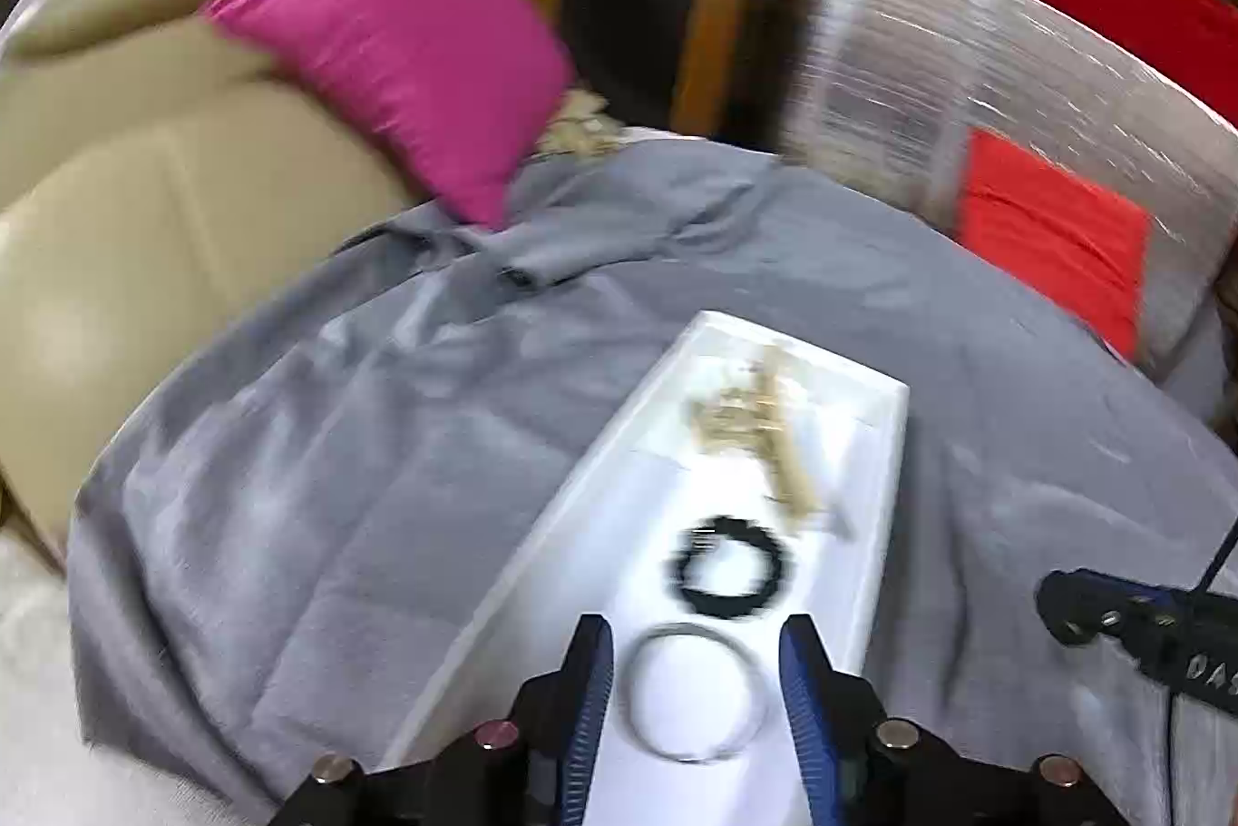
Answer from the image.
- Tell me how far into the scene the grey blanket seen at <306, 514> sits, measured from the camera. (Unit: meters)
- 0.245 meters
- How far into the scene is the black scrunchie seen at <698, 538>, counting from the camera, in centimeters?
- 26.9 centimeters
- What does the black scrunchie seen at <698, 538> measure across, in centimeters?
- 5.0 centimeters
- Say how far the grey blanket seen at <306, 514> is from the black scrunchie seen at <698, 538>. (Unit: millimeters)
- 210 millimeters
